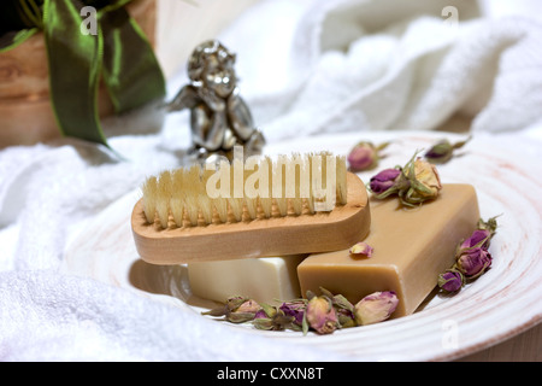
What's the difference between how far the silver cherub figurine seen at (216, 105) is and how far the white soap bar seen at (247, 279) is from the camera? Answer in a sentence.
Relative to the camera, the silver cherub figurine seen at (216, 105) is deeper than the white soap bar seen at (247, 279) by 10.8 centimeters.
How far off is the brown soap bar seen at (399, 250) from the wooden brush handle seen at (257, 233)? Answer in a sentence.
Measured point to point, the wooden brush handle seen at (257, 233) and the brown soap bar seen at (399, 250) are 5.5 centimeters apart.
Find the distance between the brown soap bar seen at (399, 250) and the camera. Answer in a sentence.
The image puts the brown soap bar seen at (399, 250) at a depth of 42.1 centimeters.
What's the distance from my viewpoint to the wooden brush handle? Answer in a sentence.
In this image, the depth of the wooden brush handle is roughly 42.9 centimeters.
